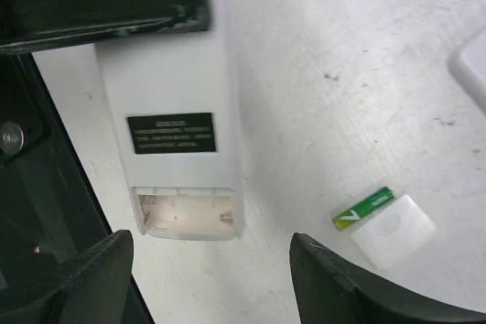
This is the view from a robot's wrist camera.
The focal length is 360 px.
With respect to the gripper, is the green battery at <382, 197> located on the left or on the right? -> Right.
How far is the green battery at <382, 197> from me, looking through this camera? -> 9.4 inches.
